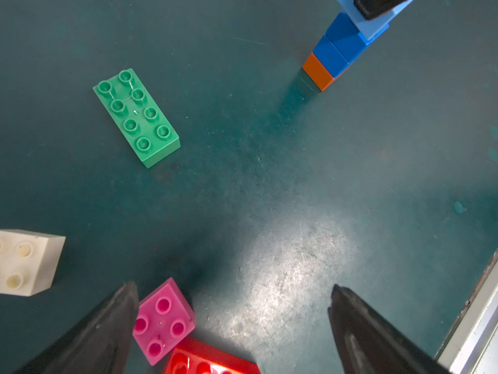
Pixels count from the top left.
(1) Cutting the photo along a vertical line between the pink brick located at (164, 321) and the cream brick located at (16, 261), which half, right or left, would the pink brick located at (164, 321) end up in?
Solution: Right.
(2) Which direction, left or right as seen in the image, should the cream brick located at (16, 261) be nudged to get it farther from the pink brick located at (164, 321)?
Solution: Left.
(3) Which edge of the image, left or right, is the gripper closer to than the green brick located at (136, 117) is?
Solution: Right.
